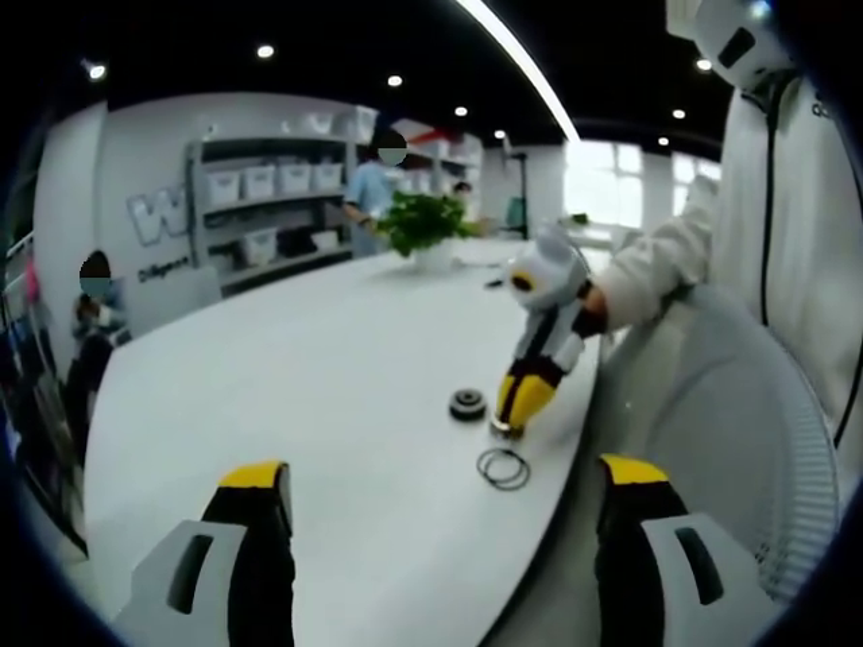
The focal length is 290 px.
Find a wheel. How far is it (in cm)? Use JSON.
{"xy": [467, 405], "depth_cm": 31.8}
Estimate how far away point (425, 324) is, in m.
0.587
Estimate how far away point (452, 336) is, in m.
0.528
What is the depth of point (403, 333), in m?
0.547
